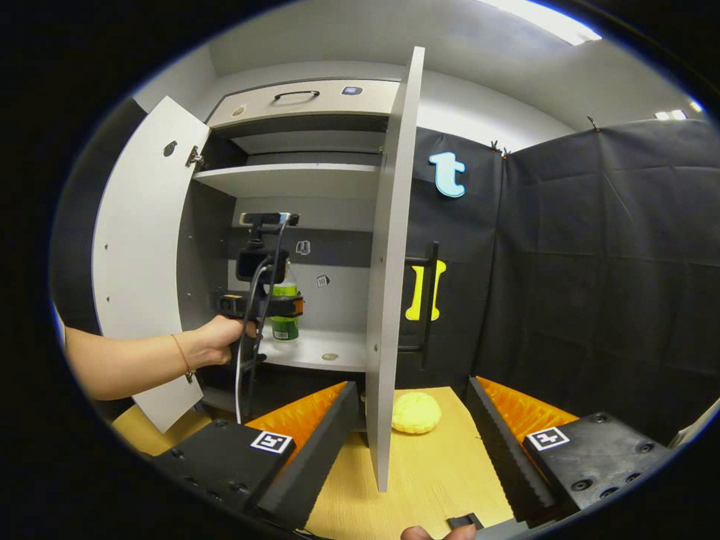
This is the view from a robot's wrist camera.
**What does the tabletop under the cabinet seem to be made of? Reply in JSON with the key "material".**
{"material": "wood or a wood-look laminate"}

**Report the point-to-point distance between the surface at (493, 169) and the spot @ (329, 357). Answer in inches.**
48.2 in

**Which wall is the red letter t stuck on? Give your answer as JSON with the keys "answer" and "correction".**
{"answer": "the black backdrop to the right of the cabinet", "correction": "the letter t is blue, not red"}

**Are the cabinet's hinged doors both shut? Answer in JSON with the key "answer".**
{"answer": "no"}

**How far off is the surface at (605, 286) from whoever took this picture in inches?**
18.2 in

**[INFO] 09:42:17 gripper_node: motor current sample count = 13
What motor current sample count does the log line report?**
13 samples

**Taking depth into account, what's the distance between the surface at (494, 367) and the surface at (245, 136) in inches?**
55.9 in

